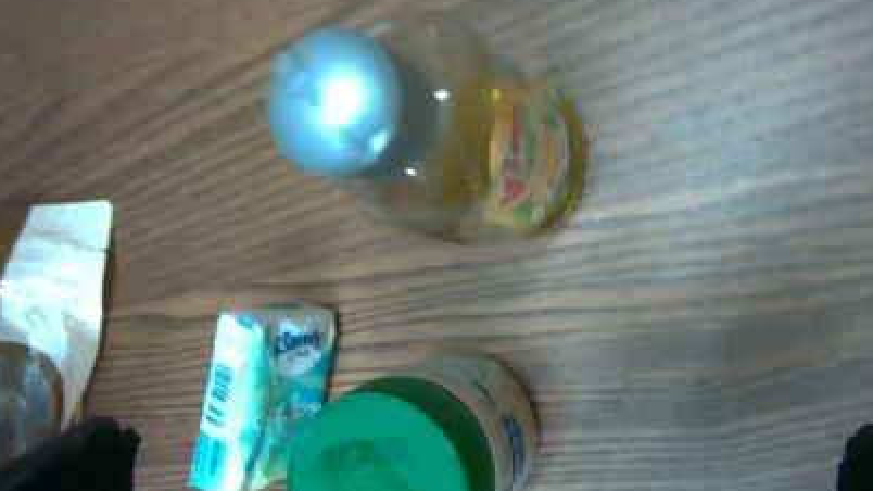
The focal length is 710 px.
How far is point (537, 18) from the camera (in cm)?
30.2
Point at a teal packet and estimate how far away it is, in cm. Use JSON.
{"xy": [274, 340], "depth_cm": 28.3}
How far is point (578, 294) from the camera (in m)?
0.29
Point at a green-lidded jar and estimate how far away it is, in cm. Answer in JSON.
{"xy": [413, 452], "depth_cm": 22.1}
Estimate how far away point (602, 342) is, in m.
0.29
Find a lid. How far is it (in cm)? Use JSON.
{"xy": [335, 85], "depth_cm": 14.0}
